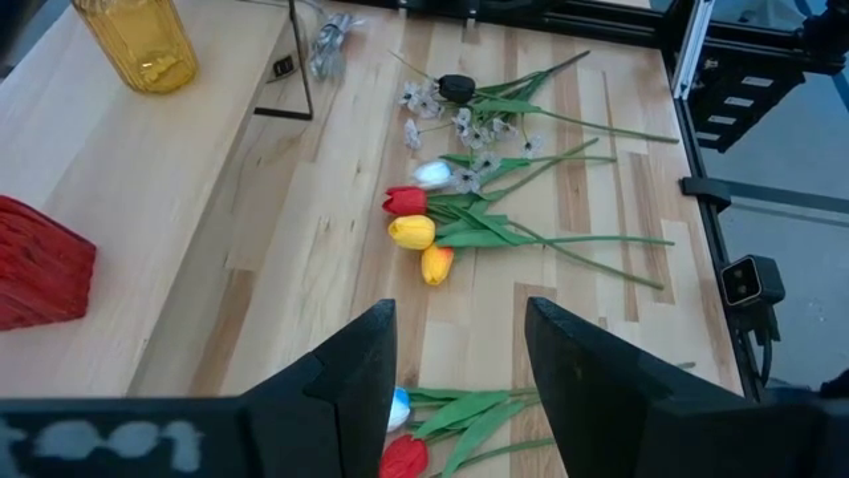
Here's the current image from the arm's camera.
Dragging the mouse pointer from the small red vase seen at (45, 254) to the green stem seen at (579, 258) in this image, which way would it move, left or right?
right
If the frame stays fixed, which way must the picture move to put the green stem seen at (579, 258) in the centre, left or right?
left
